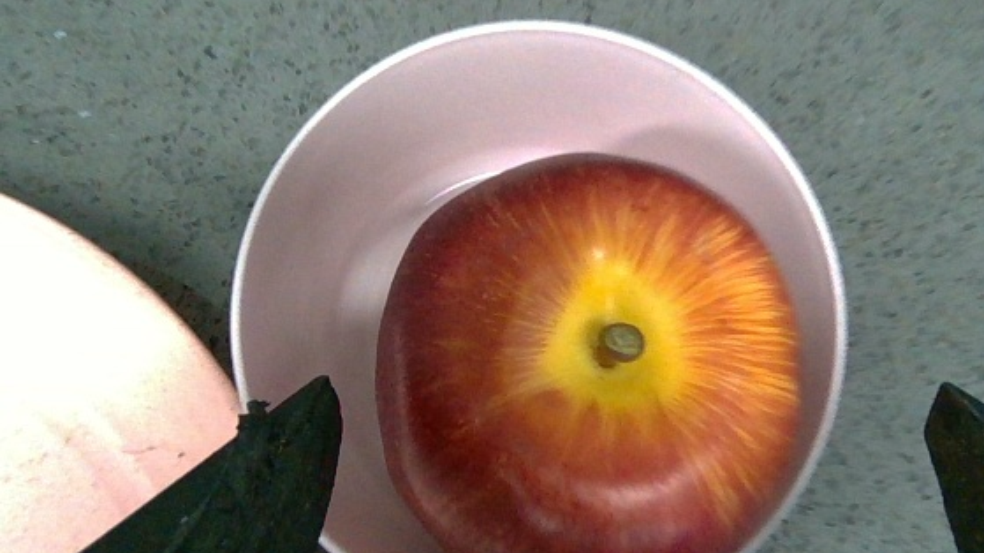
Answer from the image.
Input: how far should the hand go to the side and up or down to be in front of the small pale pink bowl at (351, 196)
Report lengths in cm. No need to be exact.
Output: Go 5 cm to the left and 1 cm up.
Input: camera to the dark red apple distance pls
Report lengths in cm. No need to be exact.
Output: 10 cm.
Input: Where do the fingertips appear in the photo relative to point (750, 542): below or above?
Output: The fingertips appear above point (750, 542) in the photo.
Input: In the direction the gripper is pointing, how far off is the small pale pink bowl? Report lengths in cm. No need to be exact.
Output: Something like 6 cm.
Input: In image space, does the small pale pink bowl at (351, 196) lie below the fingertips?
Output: No.
